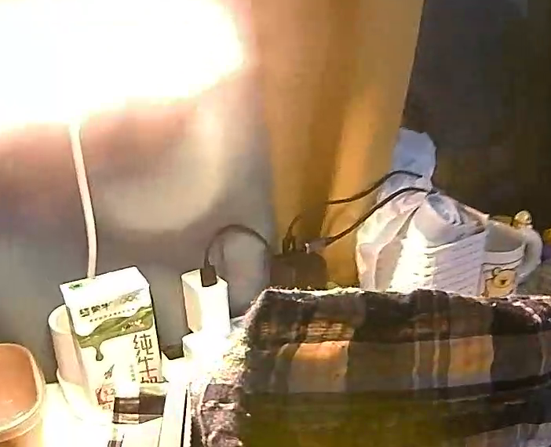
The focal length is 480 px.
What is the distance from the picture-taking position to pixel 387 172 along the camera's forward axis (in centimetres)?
46.6

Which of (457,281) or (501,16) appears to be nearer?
(457,281)

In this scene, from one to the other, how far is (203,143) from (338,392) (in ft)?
1.107

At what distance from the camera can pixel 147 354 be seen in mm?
403

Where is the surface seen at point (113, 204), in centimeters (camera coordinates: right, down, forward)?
(-14.5, -1.9, 41.4)

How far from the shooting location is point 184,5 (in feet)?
1.093

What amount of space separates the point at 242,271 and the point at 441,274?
7.81 inches

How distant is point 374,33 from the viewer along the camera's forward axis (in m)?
0.427

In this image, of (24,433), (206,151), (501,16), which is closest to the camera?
(24,433)

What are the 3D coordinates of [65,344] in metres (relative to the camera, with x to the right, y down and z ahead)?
(-0.187, 0.108, 0.392)

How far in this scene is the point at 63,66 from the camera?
1.024 ft

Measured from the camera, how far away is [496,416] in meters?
0.117

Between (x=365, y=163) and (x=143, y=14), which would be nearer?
(x=143, y=14)

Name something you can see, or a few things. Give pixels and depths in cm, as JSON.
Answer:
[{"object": "lit white gooseneck desk lamp", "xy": [76, 58], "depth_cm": 31.3}]

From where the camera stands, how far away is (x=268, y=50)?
419mm

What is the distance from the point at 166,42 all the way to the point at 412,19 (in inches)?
9.08

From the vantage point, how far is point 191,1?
0.336m

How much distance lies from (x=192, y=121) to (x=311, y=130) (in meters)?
0.129
